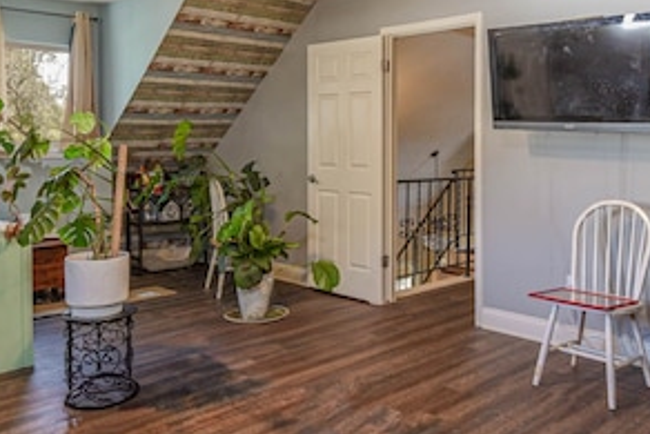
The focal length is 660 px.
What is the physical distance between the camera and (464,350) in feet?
13.1

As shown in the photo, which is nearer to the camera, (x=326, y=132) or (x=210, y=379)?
(x=210, y=379)

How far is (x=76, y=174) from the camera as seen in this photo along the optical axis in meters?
3.38

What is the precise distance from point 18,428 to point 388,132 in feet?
9.97

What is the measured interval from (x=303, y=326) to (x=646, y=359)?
6.99 feet

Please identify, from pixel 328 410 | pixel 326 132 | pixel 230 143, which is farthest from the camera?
pixel 230 143

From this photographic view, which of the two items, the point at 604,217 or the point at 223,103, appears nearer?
the point at 604,217

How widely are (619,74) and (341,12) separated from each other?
8.44 feet

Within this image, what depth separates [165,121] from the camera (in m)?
6.03

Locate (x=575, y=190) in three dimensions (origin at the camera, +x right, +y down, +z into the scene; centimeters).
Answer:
(150, -17, 388)

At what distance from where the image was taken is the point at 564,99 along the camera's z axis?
3.57 metres

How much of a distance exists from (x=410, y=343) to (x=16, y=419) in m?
2.17

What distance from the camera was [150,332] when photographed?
175 inches

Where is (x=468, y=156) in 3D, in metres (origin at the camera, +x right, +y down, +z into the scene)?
(1.57, -0.67, 7.10)

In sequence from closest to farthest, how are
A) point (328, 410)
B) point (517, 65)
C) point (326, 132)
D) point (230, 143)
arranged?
point (328, 410) → point (517, 65) → point (326, 132) → point (230, 143)

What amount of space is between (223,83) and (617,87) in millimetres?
3586

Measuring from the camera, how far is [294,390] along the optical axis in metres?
3.42

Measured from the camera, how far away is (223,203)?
5.36 metres

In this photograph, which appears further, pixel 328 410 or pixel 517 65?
pixel 517 65

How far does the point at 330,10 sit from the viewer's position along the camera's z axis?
5.35 meters

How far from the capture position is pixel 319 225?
18.2 ft

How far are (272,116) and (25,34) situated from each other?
2.20 m

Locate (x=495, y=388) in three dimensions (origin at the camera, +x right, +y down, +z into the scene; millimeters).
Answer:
(868, 852, 3413)
